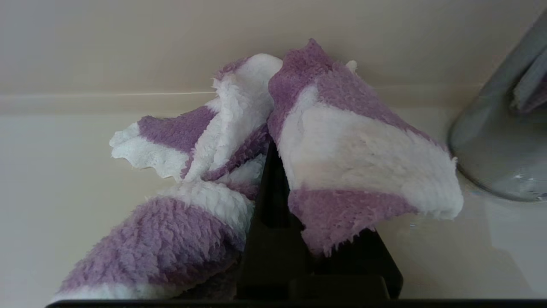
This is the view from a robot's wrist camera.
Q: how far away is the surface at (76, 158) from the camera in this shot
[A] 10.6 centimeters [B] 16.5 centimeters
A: B
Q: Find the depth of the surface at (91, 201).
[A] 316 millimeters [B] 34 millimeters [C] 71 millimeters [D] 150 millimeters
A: D
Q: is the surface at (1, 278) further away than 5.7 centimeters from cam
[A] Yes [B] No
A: A
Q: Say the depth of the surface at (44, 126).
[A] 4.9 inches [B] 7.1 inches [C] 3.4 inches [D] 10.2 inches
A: B
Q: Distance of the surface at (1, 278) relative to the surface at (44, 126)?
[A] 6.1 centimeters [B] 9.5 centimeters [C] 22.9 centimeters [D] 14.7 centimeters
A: B
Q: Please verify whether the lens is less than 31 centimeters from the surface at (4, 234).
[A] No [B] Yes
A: B
